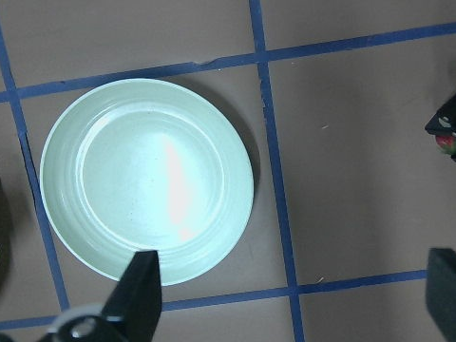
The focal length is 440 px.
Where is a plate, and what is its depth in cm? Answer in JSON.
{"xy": [146, 166], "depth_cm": 42.8}
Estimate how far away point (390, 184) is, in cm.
43.4
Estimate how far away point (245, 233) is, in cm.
44.6
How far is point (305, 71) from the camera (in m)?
0.41
